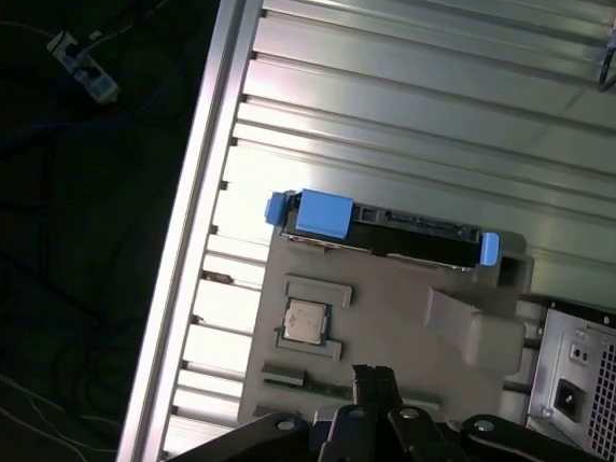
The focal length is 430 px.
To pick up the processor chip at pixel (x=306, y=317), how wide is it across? Roughly 35 mm.
